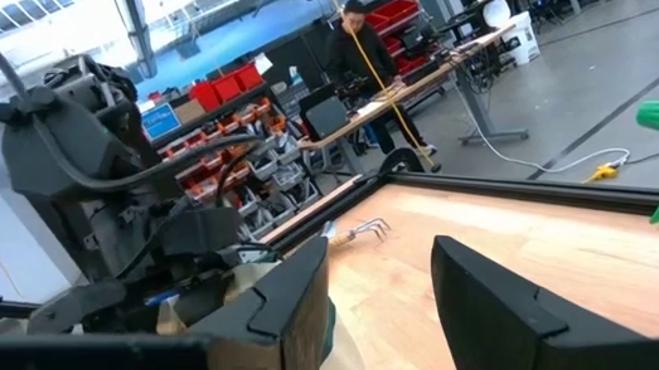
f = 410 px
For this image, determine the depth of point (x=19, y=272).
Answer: 179.9 in
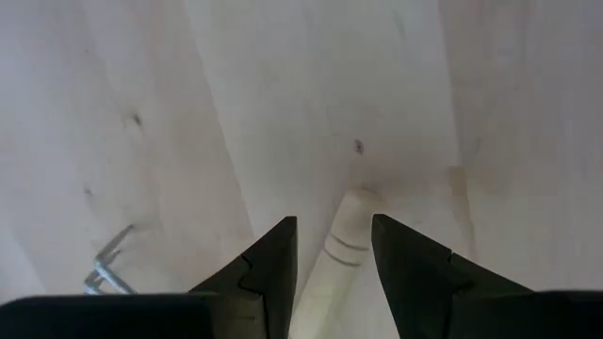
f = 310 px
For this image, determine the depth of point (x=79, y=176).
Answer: 6.1 in
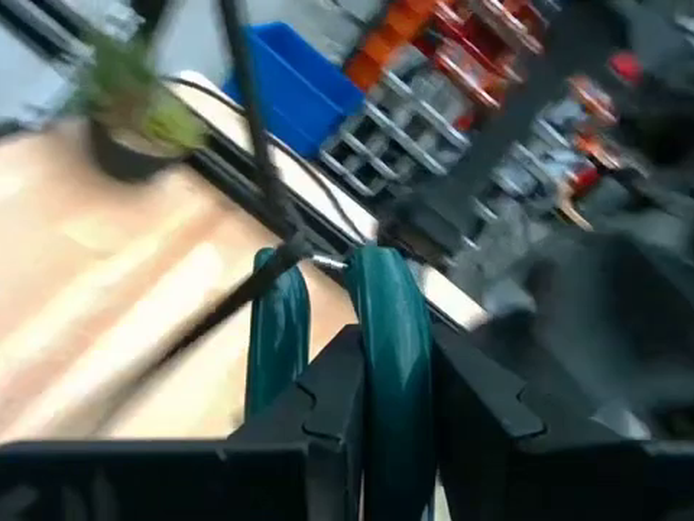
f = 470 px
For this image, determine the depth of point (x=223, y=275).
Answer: 18.5 in
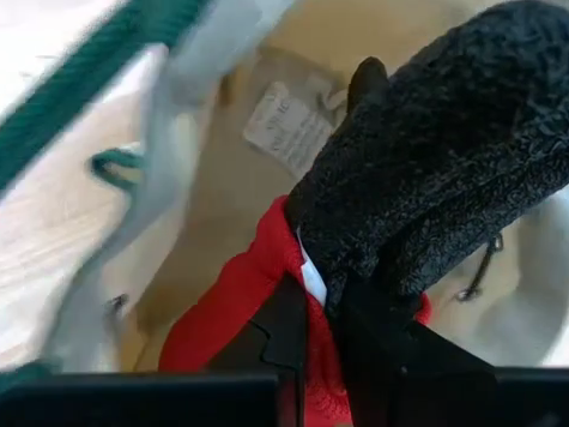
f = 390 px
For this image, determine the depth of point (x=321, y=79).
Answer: 9.1 in
